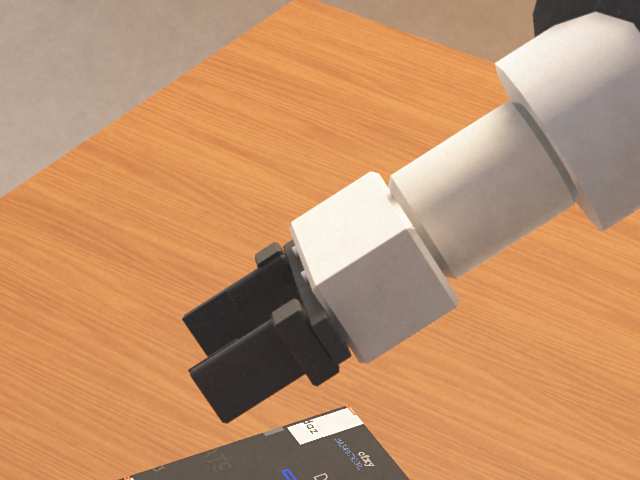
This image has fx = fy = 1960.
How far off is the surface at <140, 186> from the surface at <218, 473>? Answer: 31.4 centimetres
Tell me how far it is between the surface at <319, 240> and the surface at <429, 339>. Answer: 57.9 centimetres
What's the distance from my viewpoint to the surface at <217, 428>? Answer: 116.1 centimetres
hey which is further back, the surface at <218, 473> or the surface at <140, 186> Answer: the surface at <140, 186>
